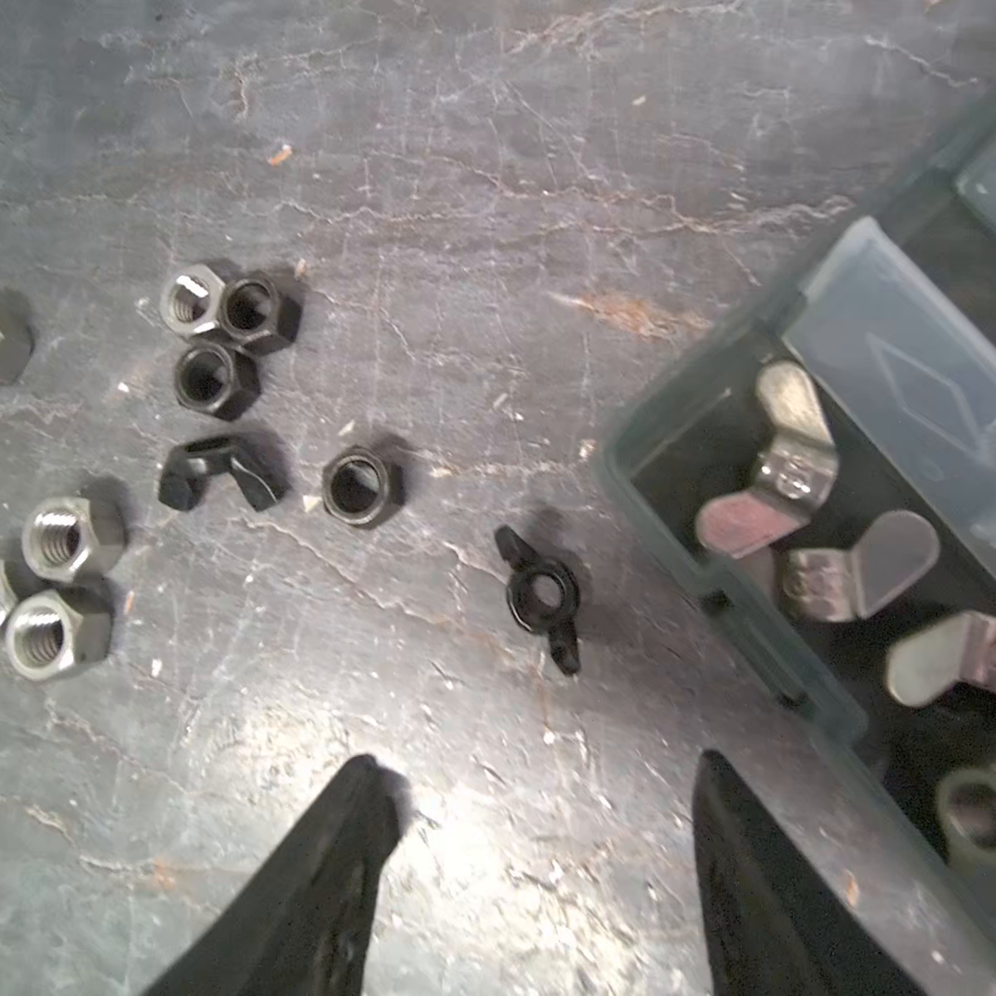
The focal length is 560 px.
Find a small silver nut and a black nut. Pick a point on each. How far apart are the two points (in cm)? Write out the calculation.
Small silver nut: at (72, 537), depth ≈ 18.1 cm
Black nut: at (216, 371), depth ≈ 18.2 cm
Offset in the image plane ≈ 6.8 cm
Depth offset = 18.2 − 18.1 = 0.1 cm
Total distance = √(offset in the image plane² + depth offset²) = √(6.8² + 0.1²) = 6.8 cm
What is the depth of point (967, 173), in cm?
15.3
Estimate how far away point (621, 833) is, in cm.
15.4
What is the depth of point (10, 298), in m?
0.20
